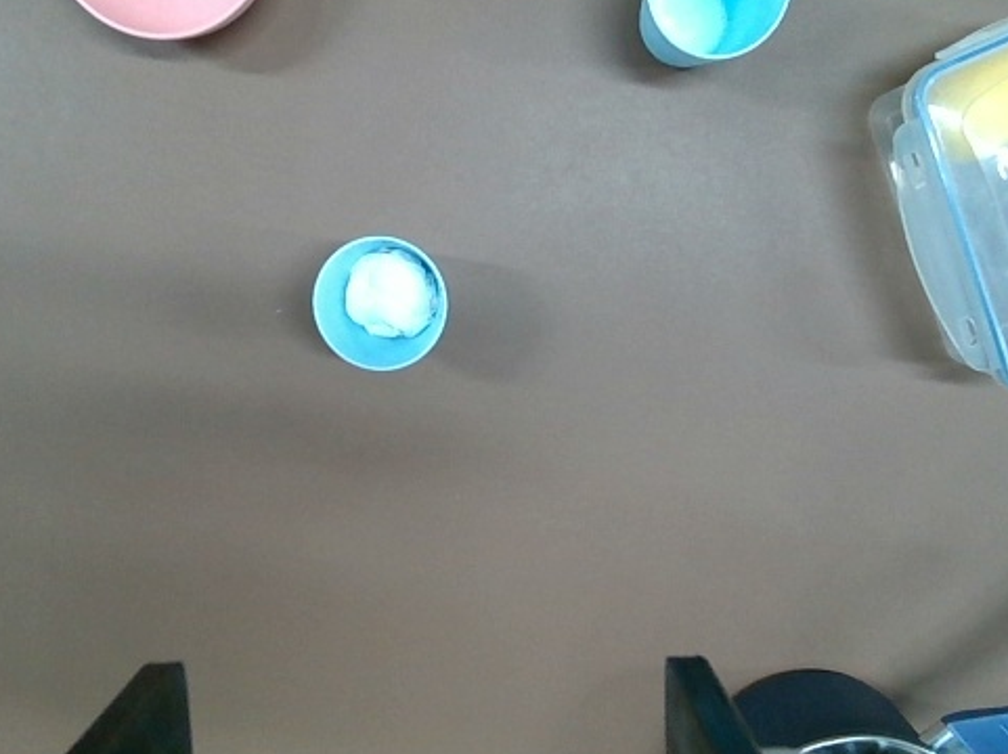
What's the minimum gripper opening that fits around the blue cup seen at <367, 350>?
Maybe 8.5 centimeters.

